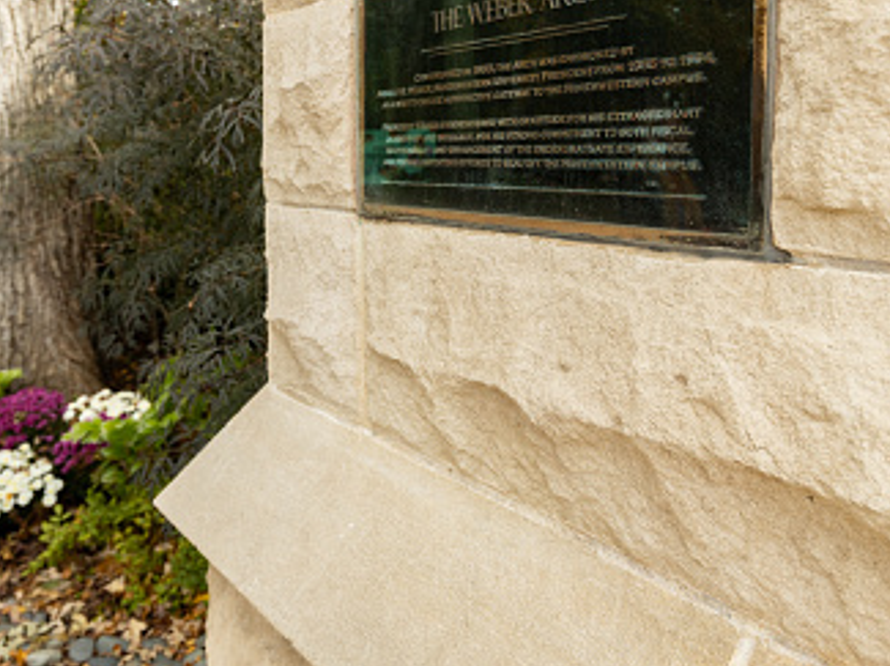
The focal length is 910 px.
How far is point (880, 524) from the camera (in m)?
0.861
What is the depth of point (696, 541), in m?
0.976
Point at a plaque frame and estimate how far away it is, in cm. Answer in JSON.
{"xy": [759, 78], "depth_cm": 92.3}
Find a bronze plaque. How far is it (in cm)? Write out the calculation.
Location: (581, 78)
Edge pixels: (362, 146), (765, 23)
Apparent size = √((765 - 362)² + (146 - 23)²) = 421 px
Actual size ≈ 49.0 cm
Distance from the camera = focal length · actual size / apparent size = 910 · 49.0 / 421 = 105.9 cm
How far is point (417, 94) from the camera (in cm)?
129.0
